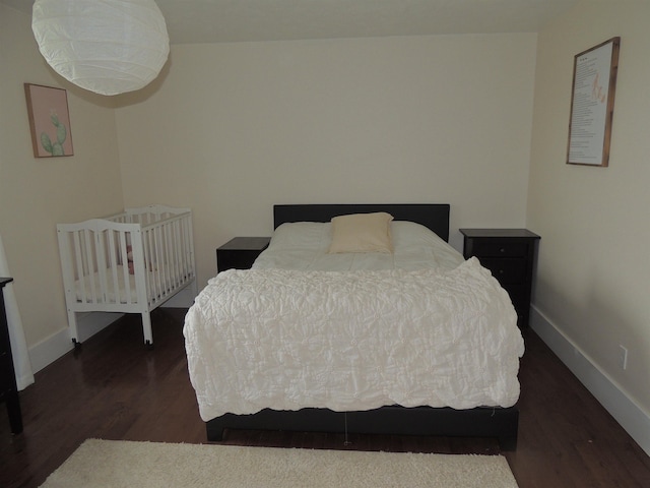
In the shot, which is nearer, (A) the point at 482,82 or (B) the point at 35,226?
(B) the point at 35,226

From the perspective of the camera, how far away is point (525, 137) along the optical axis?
400 cm

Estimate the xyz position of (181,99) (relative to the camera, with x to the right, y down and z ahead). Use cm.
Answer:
(-126, -127, 420)

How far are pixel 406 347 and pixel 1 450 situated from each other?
206 cm

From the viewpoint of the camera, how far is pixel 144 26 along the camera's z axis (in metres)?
1.71

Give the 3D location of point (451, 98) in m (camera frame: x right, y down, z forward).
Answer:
(1.05, -1.21, 4.00)

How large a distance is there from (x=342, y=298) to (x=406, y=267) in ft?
3.07

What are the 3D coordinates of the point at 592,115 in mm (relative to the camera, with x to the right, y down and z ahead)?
(1593, -765, 2857)

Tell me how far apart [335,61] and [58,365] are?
10.3 feet

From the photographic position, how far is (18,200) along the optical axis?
312 centimetres

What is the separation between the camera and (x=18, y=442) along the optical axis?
2443 millimetres

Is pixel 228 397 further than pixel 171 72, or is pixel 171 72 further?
pixel 171 72

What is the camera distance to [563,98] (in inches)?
132

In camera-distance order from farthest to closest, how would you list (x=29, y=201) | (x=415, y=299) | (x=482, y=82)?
(x=482, y=82), (x=29, y=201), (x=415, y=299)

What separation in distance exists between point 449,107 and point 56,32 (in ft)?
10.2

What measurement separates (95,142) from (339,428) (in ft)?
10.2

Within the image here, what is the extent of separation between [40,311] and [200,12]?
91.3 inches

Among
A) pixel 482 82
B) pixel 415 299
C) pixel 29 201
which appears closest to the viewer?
pixel 415 299

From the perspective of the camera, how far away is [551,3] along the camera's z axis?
3113 mm

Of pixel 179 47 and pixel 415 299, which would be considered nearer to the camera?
pixel 415 299

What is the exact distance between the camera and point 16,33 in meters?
3.10

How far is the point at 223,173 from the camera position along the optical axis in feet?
14.1

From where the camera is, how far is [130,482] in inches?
84.7
